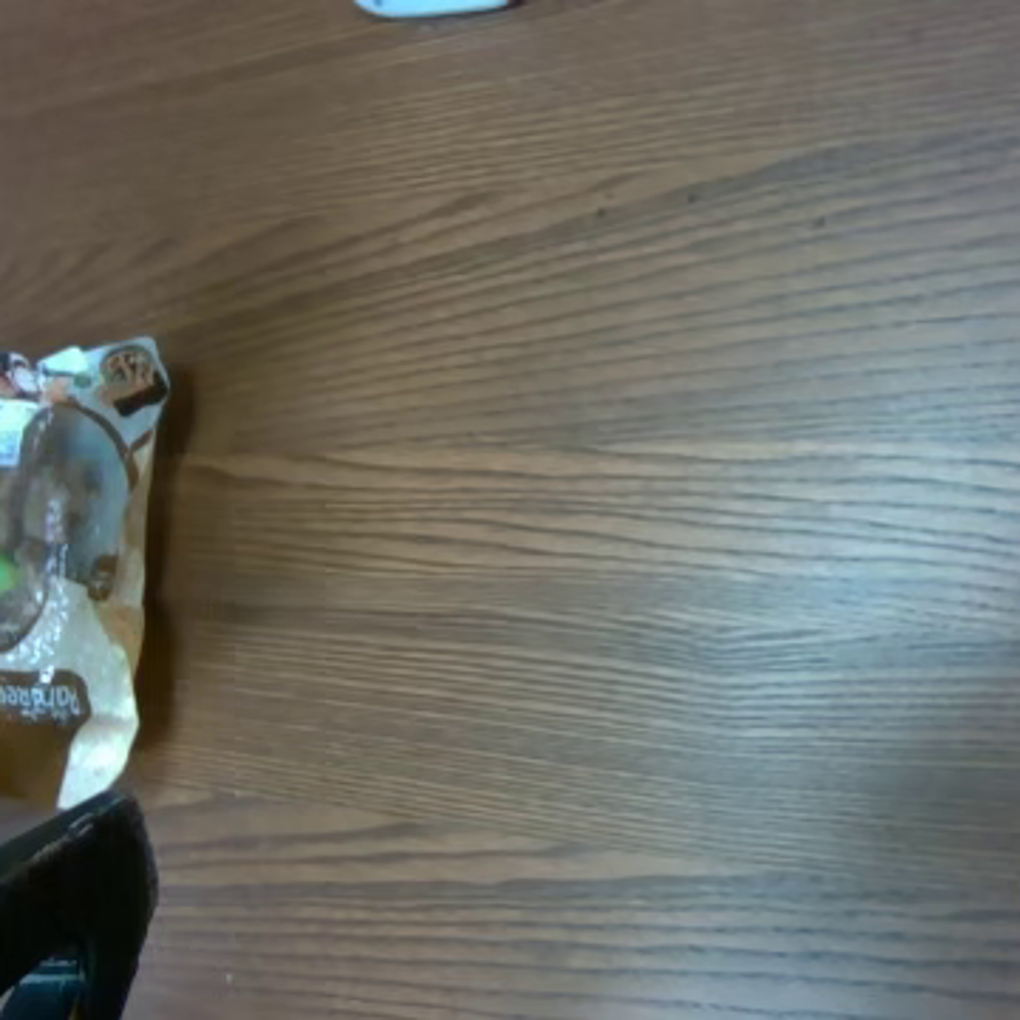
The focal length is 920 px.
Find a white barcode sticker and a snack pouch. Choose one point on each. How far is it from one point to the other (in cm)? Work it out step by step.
White barcode sticker: pixel (4, 420), depth ≈ 46.5 cm
Snack pouch: pixel (21, 732), depth ≈ 46.4 cm
Difference across the image ≈ 15.9 cm
Depth difference = 46.5 − 46.4 = 0.1 cm
Straight-line distance = √(difference across the image² + depth difference²) = √(15.9² + 0.1²) = 15.9 cm
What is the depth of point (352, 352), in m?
0.438
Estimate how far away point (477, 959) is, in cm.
38.0
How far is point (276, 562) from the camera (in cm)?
44.0
